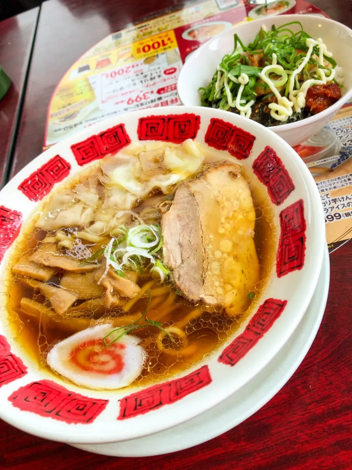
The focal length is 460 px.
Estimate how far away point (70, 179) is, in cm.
35.0
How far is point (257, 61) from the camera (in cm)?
35.6
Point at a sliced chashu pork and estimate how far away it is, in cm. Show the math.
Position in the image: (212, 238)
Edge pixels: (209, 169), (215, 302)
Apparent size = √((215 − 209)² + (302 − 169)²) = 133 px
Physical size ≈ 8.5 cm
Distance from the camera = focal length × physical size / apparent size = 460 × 8.5 / 133 = 29.4 cm
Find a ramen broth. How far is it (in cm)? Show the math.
Position in the image: (150, 298)
Edge pixels: (8, 304), (269, 272)
Apparent size = √((269 − 8)² + (304 − 272)²) = 263 px
Physical size ≈ 16.5 cm
Distance from the camera = focal length × physical size / apparent size = 460 × 16.5 / 263 = 28.9 cm
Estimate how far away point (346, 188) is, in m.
0.316
